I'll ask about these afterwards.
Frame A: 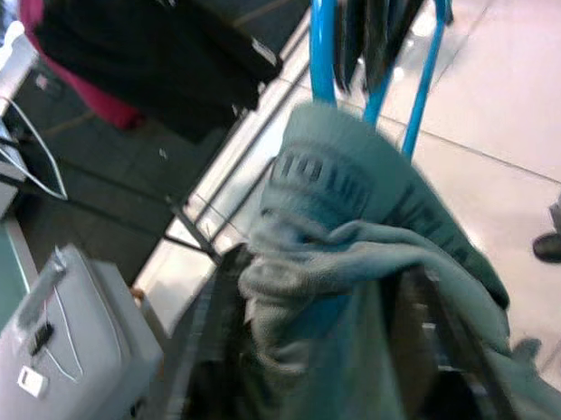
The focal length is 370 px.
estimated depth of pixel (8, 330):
106.2 centimetres
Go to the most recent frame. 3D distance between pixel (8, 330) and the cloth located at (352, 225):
131.2 centimetres
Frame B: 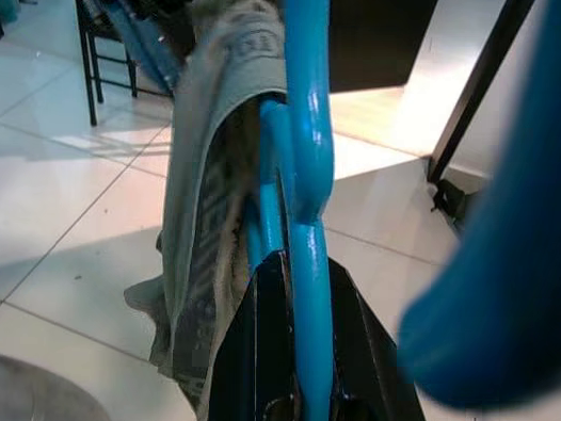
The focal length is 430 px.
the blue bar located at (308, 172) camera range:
6.4 centimetres
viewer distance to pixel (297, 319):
6.9 centimetres
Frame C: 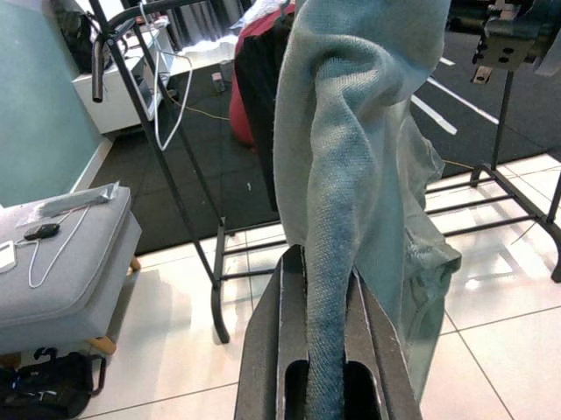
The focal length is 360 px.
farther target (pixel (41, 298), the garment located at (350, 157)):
pixel (41, 298)
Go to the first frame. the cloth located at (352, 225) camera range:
8.2 centimetres
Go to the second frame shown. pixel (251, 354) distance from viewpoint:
7.0 centimetres
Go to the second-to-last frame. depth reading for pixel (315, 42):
6.5 centimetres
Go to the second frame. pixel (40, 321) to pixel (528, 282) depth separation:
79.5 centimetres
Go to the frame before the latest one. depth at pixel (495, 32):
101.8 centimetres
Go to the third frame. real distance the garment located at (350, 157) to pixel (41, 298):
94.6 centimetres
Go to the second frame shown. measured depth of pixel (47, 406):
39.5 centimetres
